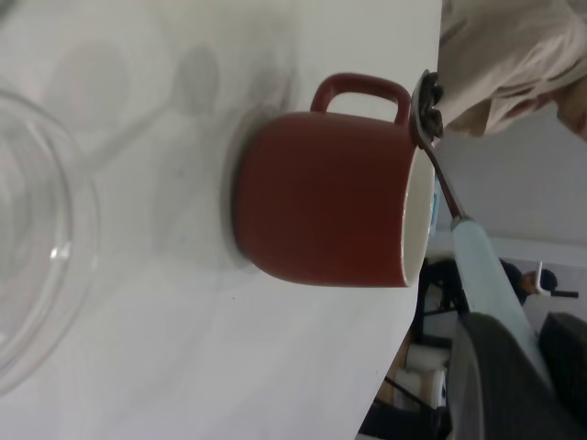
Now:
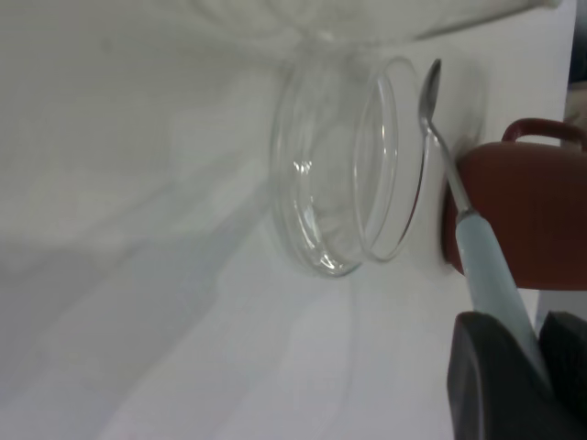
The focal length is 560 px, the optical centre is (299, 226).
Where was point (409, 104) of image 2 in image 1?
[119, 101]
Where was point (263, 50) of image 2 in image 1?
out of view
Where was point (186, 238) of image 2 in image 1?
out of view
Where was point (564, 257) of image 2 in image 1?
[360, 261]
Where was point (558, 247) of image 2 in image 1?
[352, 250]
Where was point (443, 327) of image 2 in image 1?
[260, 327]
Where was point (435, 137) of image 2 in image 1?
[193, 127]
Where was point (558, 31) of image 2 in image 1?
out of view
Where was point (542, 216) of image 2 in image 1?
[332, 215]
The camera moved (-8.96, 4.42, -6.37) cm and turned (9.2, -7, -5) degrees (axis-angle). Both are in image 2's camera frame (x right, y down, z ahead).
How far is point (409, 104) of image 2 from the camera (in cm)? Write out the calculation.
In image 1: (119, 101)
Lens distortion: small
With the camera's turn undone = (119, 101) rotated by (-9.2, 7, 5) degrees = (202, 184)
Disparity in x = 202 - 409 = -207 px
Pixels from centre = 202 - 299 = -97 px
Depth = (focal length · move right - pixels from centre · move ahead) / disparity = (560 · (-8.96) - (-97) · (-6.37)) / (-207) = (-5017.6 - 617.89) / (-207) = -5635.49 / (-207) = 27.2 cm
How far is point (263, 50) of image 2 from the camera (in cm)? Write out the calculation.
In image 1: out of view, so can't triangulate
Depth by eye ≈ 16.8 cm
